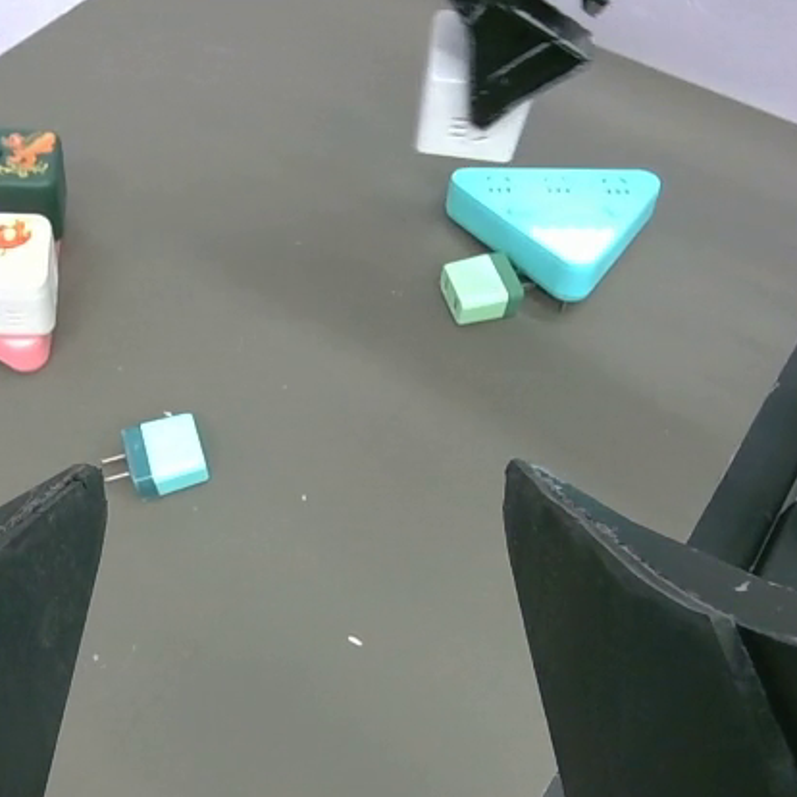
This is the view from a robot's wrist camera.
(1) Would a block dropped immediately to the image-left of the teal plug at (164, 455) crowd the space between the teal plug and the white cube socket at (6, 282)? Return JSON.
Solution: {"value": "yes"}
(2) If a horizontal line sweeps down the photo from its top edge, which would it touch first, the white cube socket or the teal plug? Return JSON.
Solution: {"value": "the white cube socket"}
(3) If the white cube socket drifted to the left in the image and the teal plug didn't move, would the two get closer horizontally? Return JSON.
Solution: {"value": "no"}
